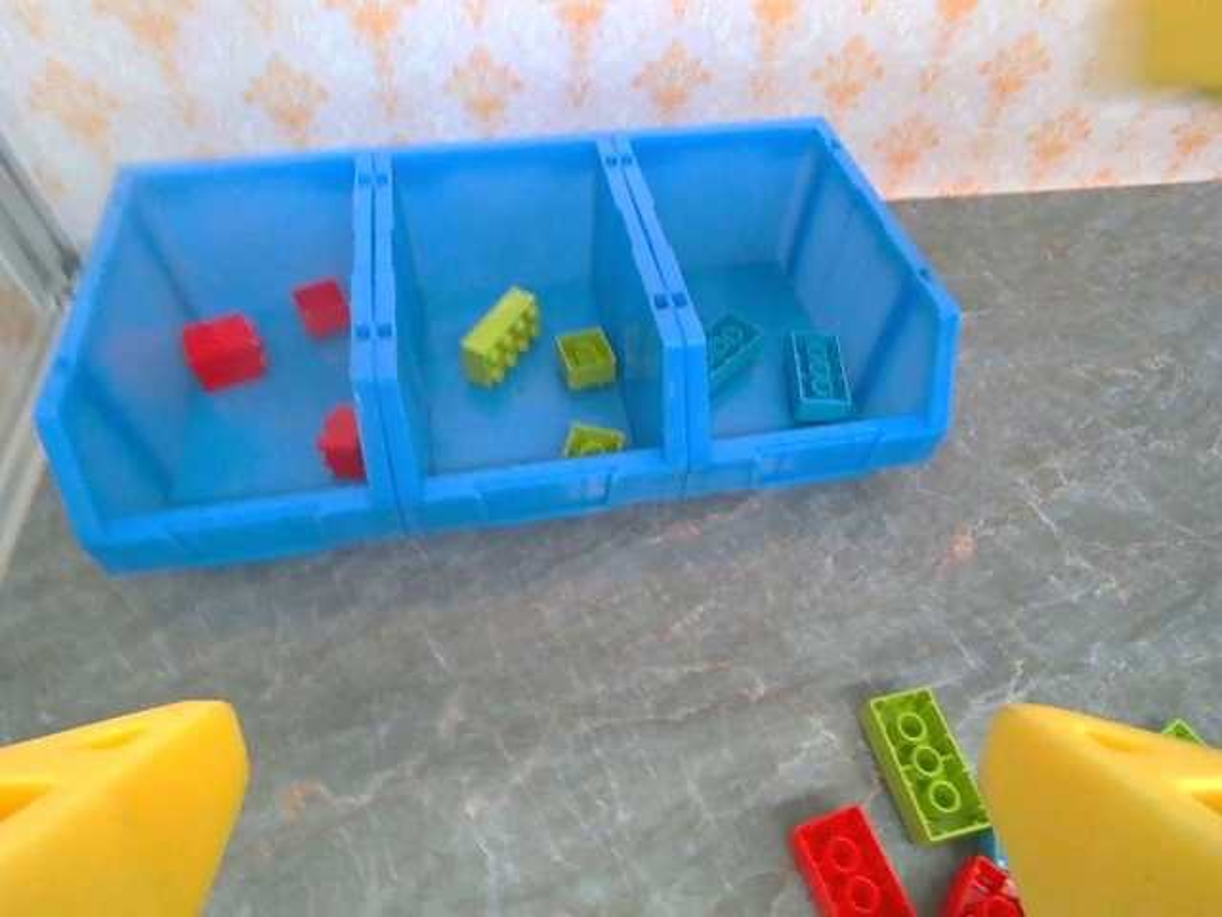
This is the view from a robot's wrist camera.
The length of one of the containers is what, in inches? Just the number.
17.9
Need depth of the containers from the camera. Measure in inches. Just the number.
15.5
